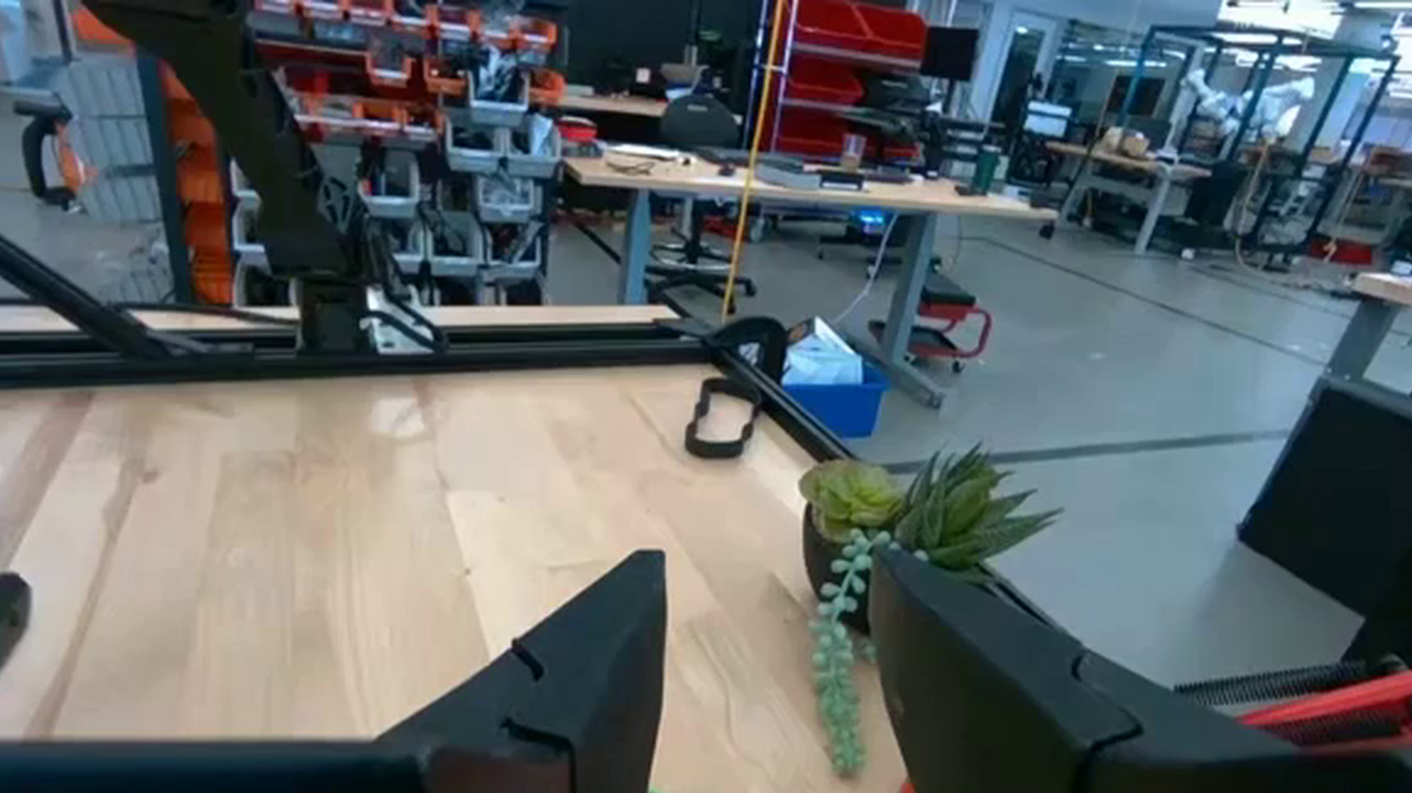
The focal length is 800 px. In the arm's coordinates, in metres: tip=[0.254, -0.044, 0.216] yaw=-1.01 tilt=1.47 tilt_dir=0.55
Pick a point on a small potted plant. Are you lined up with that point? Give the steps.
Small potted plant: pixel (943, 522)
Where the gripper would land, going straight down: below the image
Error right in the image ≈ 0.143 m
Error up in the image ≈ 0.274 m
Image right, in the arm's axes = (cos(yaw), sin(yaw)) = (cos(-1.01), sin(-1.01)) = (0.532, -0.847)
Image up, in the arm's axes = (-sin(yaw), cos(yaw)) = (0.847, 0.532)
Move = error right · image right + error up · image up = 0.143 · (0.532, -0.847) + 0.274 · (0.847, 0.532) = (0.308, 0.025) m
Goal = tip + move = (0.254, -0.044) + (0.308, 0.025) = (0.562, -0.019) m
Length of the move = √(0.308² + 0.025²) = 0.309 m
Lined up (within 0.02 m)? 0.309 ≥ 0.02, so no
